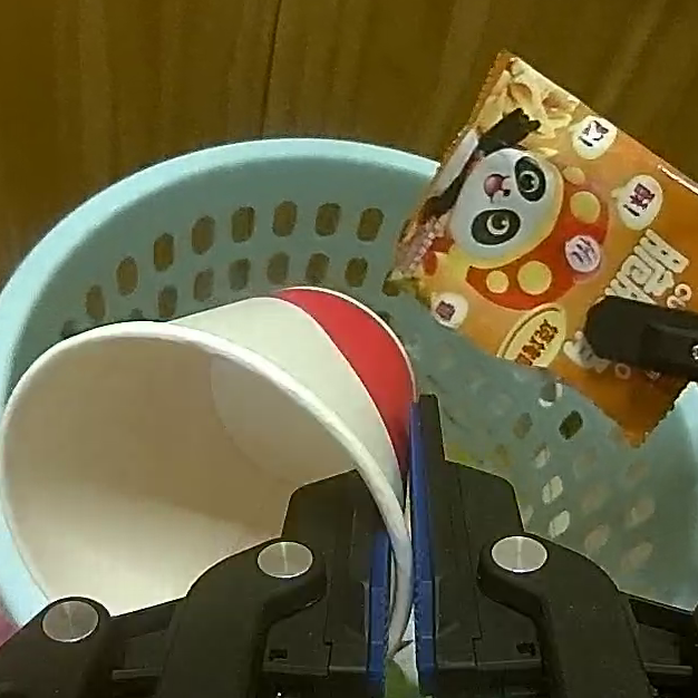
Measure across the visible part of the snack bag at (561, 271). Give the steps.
Real span ≈ 7.7 cm
Endpoints: (503, 356), (646, 149)
Span in the image = sqrt((646 - 503)^2 + (356 - 149)^2) = 252 px
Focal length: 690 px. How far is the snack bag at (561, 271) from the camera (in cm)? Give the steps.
Distance = focal length * real span / span in the image = 690 * 7.7 / 252 = 21.1 cm
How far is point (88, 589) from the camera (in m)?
0.104
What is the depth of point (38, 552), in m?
0.099
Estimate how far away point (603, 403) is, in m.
0.199
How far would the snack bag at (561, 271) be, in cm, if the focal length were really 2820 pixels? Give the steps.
Distance = focal length * real span / span in the image = 2820 * 7.7 / 252 = 86.2 cm
